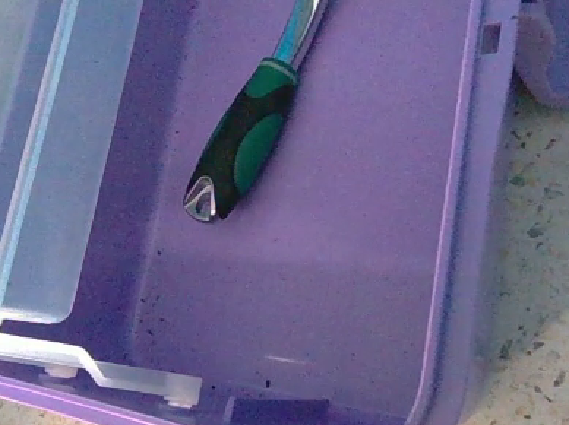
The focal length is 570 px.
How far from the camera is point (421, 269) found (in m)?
0.181

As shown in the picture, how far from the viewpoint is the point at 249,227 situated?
0.217 metres

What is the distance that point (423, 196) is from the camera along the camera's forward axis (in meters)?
0.189

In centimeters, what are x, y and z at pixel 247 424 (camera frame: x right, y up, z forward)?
(-0.9, -5.2, 13.5)

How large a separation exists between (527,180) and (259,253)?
0.094 m

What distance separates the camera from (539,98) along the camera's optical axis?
6.74 inches

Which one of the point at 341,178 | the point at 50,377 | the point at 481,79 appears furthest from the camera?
the point at 341,178

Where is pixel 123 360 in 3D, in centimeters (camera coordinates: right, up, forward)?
(-6.4, -5.9, 22.3)

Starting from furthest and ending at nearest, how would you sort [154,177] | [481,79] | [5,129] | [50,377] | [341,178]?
[154,177], [341,178], [5,129], [50,377], [481,79]

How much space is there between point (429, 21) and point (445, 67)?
2.1cm

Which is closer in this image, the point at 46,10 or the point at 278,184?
the point at 46,10

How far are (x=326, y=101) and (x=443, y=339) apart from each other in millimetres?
134

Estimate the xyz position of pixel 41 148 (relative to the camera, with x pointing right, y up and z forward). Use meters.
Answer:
(-0.055, 0.014, 0.131)

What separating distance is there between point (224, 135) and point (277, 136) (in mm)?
22

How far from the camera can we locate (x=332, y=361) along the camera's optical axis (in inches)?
7.29

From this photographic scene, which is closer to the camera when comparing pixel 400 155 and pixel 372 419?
pixel 372 419

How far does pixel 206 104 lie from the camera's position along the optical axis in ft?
0.804

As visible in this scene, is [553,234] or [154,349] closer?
[553,234]

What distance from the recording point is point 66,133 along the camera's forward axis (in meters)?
0.137

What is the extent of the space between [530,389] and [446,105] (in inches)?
3.73

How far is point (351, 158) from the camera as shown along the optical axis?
20.7 cm

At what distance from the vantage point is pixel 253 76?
21.9 centimetres
